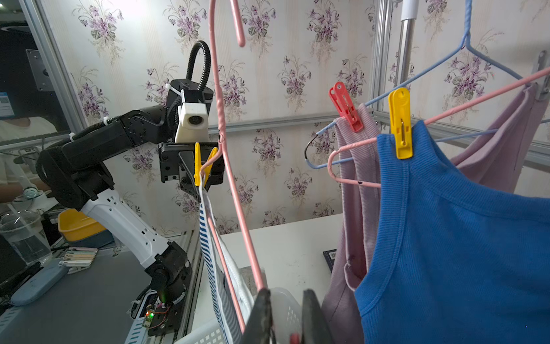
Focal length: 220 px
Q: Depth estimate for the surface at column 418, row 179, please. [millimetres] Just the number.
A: 206
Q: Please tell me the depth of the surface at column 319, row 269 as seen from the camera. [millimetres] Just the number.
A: 682
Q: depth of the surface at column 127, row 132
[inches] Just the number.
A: 17.6
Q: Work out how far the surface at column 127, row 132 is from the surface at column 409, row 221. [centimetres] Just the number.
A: 49.6
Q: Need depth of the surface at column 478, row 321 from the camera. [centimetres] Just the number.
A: 23.6
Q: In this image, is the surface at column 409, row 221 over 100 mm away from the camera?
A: Yes
